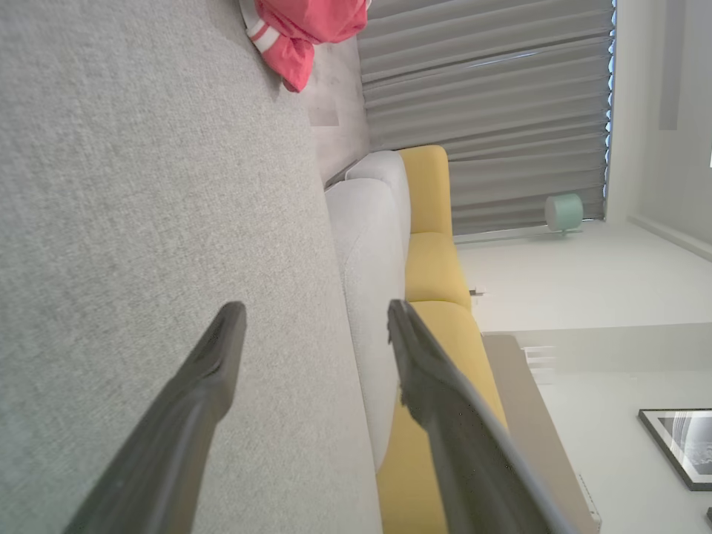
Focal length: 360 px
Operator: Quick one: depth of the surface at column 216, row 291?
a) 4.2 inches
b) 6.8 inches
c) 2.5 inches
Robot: b
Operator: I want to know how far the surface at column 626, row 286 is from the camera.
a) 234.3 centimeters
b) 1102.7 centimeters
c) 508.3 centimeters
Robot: a
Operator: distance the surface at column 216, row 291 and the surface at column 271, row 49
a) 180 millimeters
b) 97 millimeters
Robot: a
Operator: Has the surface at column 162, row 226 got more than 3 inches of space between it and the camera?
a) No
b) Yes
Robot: b
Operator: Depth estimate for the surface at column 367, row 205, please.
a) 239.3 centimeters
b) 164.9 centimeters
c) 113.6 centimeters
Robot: c
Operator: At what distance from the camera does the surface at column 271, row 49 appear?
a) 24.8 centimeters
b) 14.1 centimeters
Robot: a
